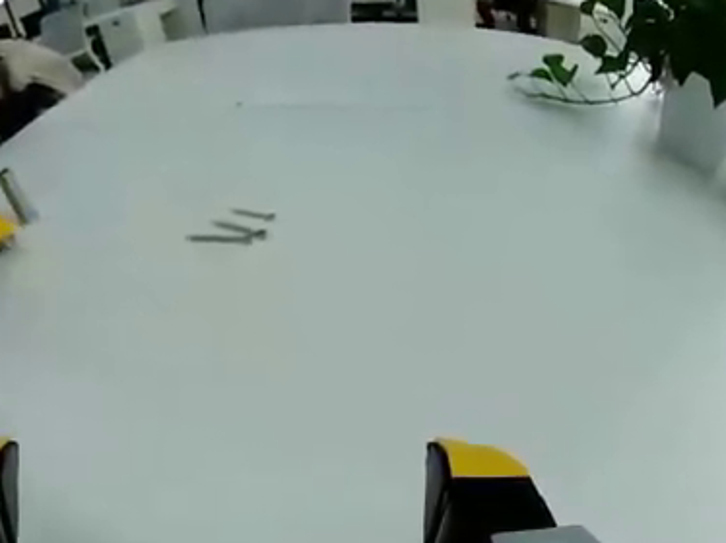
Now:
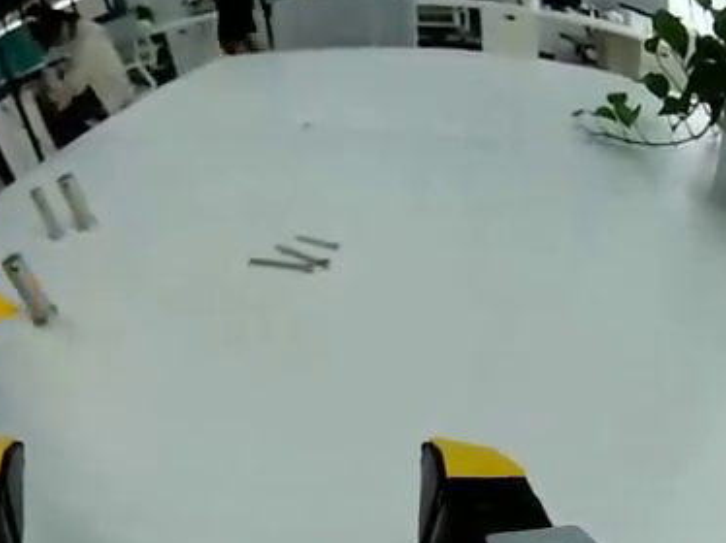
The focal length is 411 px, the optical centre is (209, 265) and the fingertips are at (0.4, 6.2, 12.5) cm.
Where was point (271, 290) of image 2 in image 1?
[210, 266]
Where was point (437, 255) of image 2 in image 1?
[376, 220]
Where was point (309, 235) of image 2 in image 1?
[245, 208]
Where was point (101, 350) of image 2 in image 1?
[51, 340]
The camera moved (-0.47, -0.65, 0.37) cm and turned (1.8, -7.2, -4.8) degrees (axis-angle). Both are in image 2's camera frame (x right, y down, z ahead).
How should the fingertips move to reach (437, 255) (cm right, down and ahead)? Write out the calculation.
In image 1: (376, 220)
Lens distortion: too large to triangulate
Depth by eye: about 28.0 cm
Right of the camera: about 17.5 cm
Down from the camera: about -0.8 cm
Offset = (right, down, depth) - fingertips = (17.5, -0.8, 28.0) - (0.4, 6.2, 12.5) = (17.1, -7.0, 15.5) cm
Between the fingers? no
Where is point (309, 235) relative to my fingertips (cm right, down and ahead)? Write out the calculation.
In image 1: (245, 208)
Lens distortion: small
Without the rotation = (245, 208) rotated by (-1.8, 7.2, 4.8) degrees = (302, 226)
Shift in y = 226 - 235 = -9 px, too small to triangulate
Depth by eye: about 33.9 cm
Right of the camera: about 8.5 cm
Down from the camera: about -2.5 cm
Offset = (right, down, depth) - fingertips = (8.5, -2.5, 33.9) - (0.4, 6.2, 12.5) = (8.1, -8.7, 21.4) cm
Between the fingers? no
